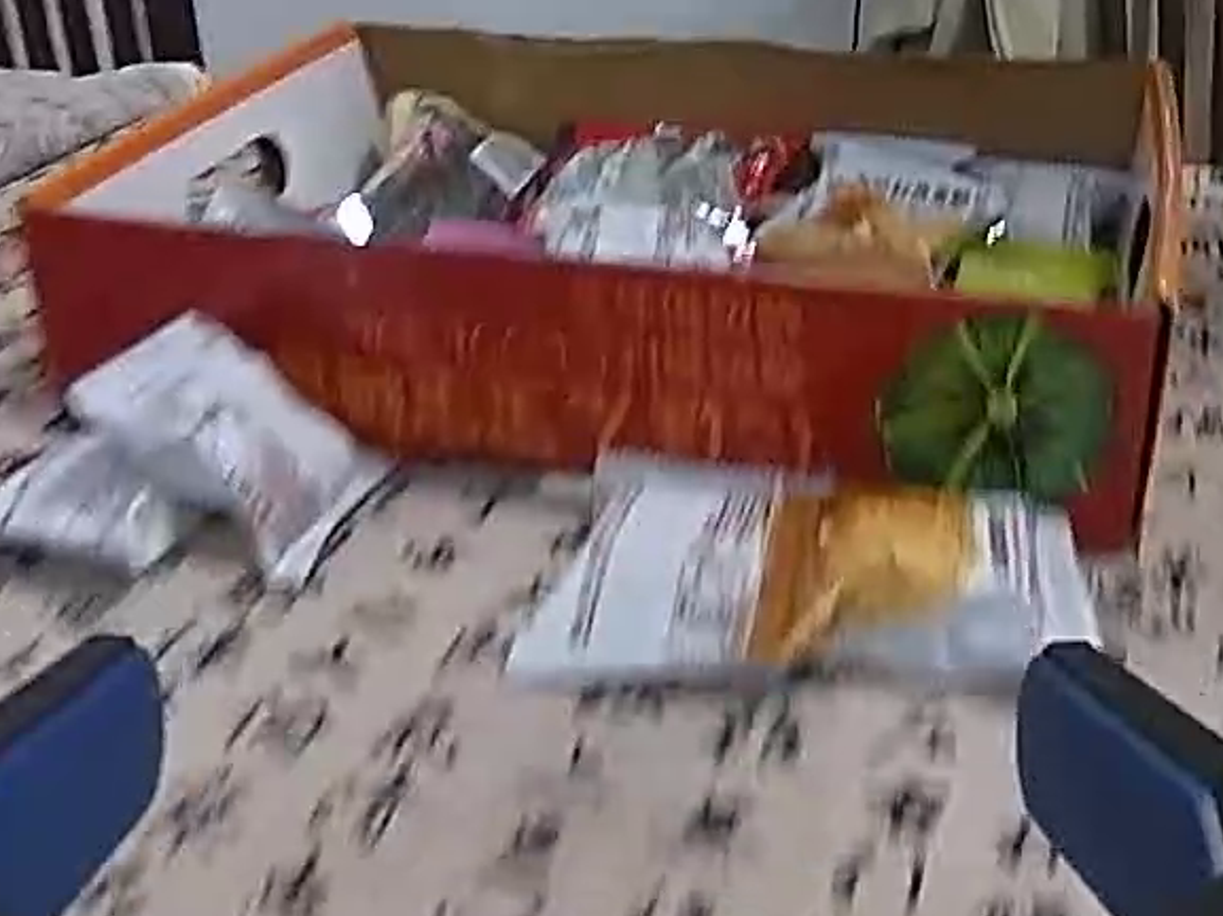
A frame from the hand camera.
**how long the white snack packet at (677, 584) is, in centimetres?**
Around 11.9 cm long.

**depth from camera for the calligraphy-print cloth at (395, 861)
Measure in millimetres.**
That's 289 mm.

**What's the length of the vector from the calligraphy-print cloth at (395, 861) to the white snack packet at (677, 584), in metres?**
Close to 0.095 m.

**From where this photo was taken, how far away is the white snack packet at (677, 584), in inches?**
The white snack packet at (677, 584) sits about 13.8 in away.

